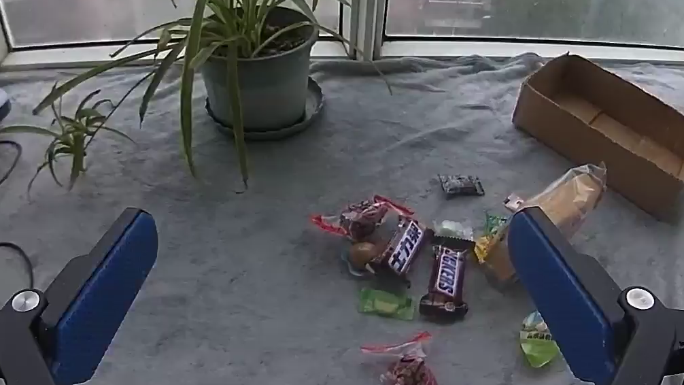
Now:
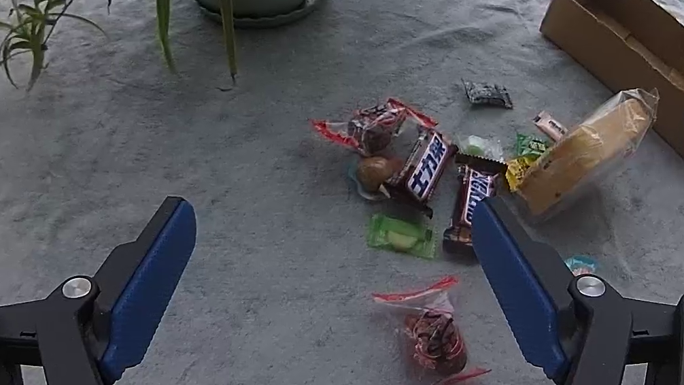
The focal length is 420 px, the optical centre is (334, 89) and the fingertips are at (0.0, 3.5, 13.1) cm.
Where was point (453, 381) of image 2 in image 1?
out of view
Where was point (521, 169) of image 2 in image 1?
[488, 244]
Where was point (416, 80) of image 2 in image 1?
[399, 177]
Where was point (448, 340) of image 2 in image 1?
[421, 378]
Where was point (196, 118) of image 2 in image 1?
[217, 214]
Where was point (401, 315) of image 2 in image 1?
[385, 364]
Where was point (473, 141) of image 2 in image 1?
[446, 225]
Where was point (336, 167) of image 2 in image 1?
[331, 252]
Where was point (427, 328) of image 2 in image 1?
[404, 370]
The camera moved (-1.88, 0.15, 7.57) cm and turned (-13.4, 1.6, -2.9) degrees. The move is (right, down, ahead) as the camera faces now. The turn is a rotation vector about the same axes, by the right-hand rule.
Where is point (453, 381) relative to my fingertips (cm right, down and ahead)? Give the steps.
Same point in image 1: out of view, so can't triangulate
Estimated depth ~ 18.7 cm
Right of the camera ~ 6.7 cm
Down from the camera ~ 16.4 cm
From the fingertips = (right, down, depth) - fingertips = (6.7, 16.4, 18.7) - (0.0, 3.5, 13.1) = (6.7, 12.9, 5.6) cm
Between the fingers? no
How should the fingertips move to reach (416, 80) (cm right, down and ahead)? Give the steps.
Same point in image 1: (399, 177)
Lens distortion: small
Corrected for the turn = (399, 177) rotated by (13.4, -1.6, 2.9) degrees = (384, 80)
Disparity in x = 384 - 416 = -32 px
Pixels from centre = 384 - 334 = 50 px
Depth = (focal length * move right - pixels from centre * move ahead) / disparity = (420 * (-1.88) - 50 * 7.57) / (-32) = (-789.6 - 378.5) / (-32) = -1168.1 / (-32) = 36.5 cm
Right of the camera = (x - centre x) * depth / focal length = (416 - 334) * 36.5 / 420 = 7.1 cm
Down from the camera = (y - centre y) * depth / focal length = (80 - 89) * 36.5 / 420 = -0.8 cm
From the fingertips = (right, down, depth) - fingertips = (7.1, -0.8, 36.5) - (0.0, 3.5, 13.1) = (7.1, -4.3, 23.4) cm
Between the fingers? no
